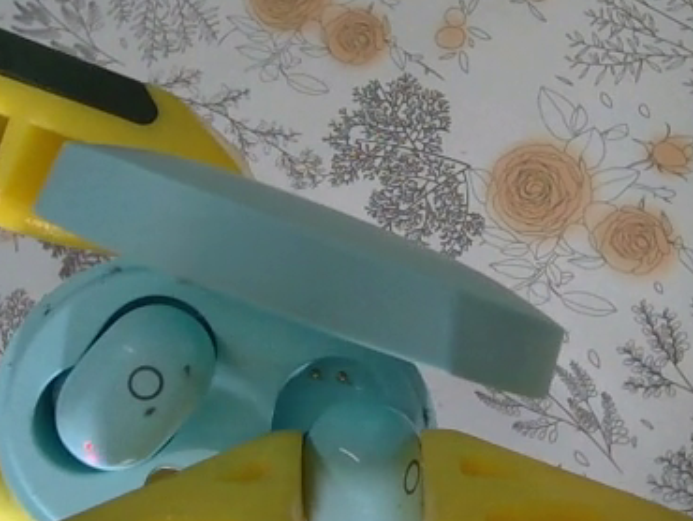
(1) Estimate the camera's range to the point at x=58, y=175. (Unit: millimeters) Return JSON.
Solution: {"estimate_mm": 70}
(2) What's the camera's distance to the point at x=501, y=248? (Unit: millimeters) Return JSON.
Solution: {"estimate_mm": 295}
(3) What distance separates the point at x=501, y=248 from the point at x=88, y=289? (Unit: millimeters) Return JSON.
Solution: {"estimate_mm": 223}
(4) i need the depth for the point at x=611, y=370
(Unit: millimeters) Return JSON.
Solution: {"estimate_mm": 280}
(5) Guess how far the point at x=553, y=169 is from the lens. (Unit: millimeters) Return JSON.
Solution: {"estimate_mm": 296}
(6) So how far is the point at x=604, y=178 from the point at x=324, y=387? (Unit: millimeters) Return JSON.
Solution: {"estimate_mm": 228}
(7) Give the 3D distance separating the point at x=611, y=370 and the point at x=553, y=169. (Unit: millimeters) Return JSON.
Solution: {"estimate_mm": 81}
(8) does the point at x=88, y=289 sit closer to the lens than the point at x=604, y=178 does
Return JSON.
Solution: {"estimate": true}
